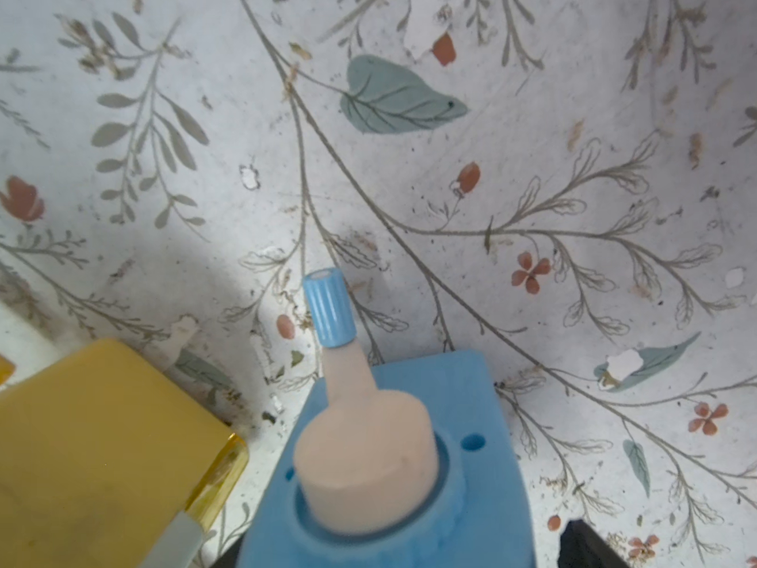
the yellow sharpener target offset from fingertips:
8.4cm left, 1.6cm up, 0.1cm forward
